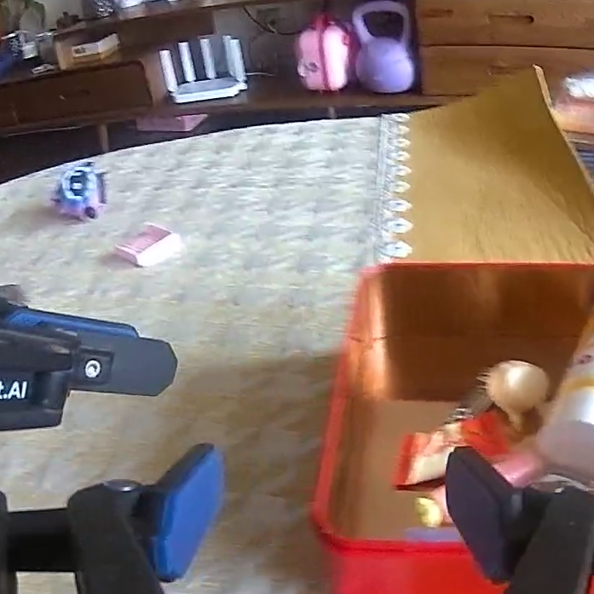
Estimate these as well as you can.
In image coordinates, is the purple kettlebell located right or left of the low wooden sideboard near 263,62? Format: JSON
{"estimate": "right"}
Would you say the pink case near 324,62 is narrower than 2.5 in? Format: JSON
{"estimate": false}
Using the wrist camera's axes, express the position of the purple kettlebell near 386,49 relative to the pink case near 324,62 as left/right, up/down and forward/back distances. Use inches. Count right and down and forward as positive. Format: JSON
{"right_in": 6.8, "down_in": -0.8, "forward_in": -2.3}
